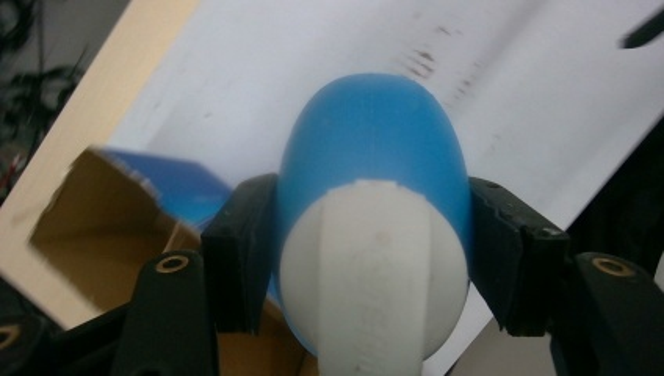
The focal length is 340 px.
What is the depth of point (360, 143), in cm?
7.9
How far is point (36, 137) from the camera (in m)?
1.20
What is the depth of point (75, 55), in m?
1.18
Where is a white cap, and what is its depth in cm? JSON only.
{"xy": [375, 273], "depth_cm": 6.0}
